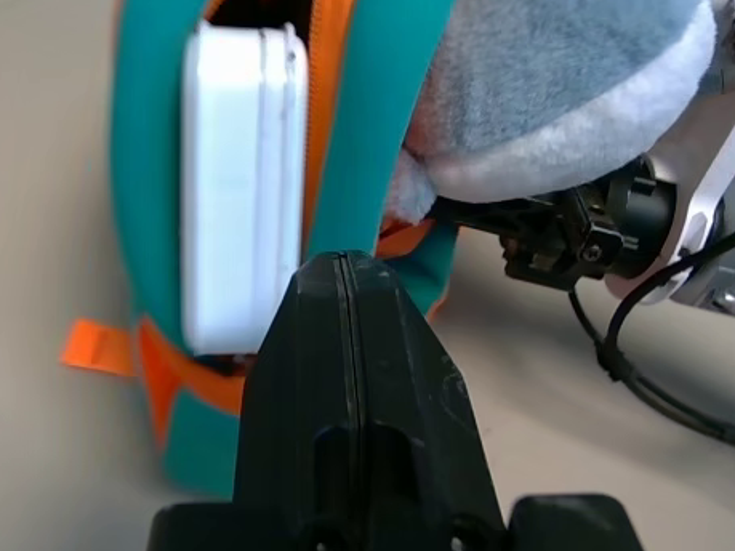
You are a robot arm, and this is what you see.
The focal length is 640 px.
Camera distance of the white pencil case, in metres? Digits only. -> 0.154
Give your best guess for how wide the white pencil case is. [metres] Digits only. -> 0.030
Looking at this picture, how long is the white pencil case, in metres? Digits only. -> 0.081
